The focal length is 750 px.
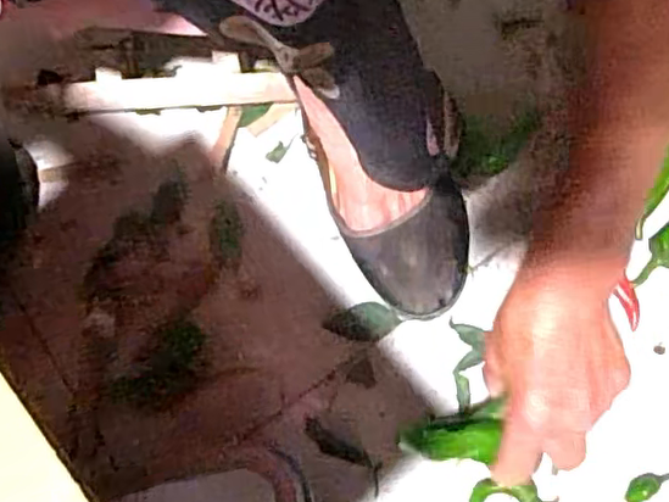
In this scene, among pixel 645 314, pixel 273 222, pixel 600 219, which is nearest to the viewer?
pixel 600 219

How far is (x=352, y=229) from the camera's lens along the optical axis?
1.742ft

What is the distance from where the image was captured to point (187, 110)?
62.9 centimetres

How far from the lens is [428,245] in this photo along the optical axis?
52.7cm

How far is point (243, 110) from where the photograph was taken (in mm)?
619

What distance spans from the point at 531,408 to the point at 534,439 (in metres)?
0.02

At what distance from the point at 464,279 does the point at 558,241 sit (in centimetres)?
16.5

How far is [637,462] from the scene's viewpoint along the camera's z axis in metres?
0.49

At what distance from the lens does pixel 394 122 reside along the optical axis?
1.198ft

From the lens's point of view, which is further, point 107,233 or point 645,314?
point 107,233

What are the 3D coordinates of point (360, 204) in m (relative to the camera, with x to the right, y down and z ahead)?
(0.019, -0.032, 0.526)

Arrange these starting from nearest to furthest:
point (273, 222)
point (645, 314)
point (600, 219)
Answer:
point (600, 219) < point (645, 314) < point (273, 222)

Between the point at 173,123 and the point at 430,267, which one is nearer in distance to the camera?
the point at 430,267

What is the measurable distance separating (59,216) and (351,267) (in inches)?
9.34

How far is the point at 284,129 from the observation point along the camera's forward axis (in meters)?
0.61

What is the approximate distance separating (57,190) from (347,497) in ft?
1.10

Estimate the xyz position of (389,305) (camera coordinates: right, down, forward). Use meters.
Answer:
(0.041, 0.040, 0.545)

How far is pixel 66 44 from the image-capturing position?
634 millimetres

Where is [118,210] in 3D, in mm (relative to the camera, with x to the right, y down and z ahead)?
(-166, -31, 612)

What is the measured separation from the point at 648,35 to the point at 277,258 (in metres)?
0.32

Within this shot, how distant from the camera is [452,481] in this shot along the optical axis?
491 mm

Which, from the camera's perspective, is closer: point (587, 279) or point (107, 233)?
point (587, 279)

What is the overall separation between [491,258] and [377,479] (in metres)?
0.18
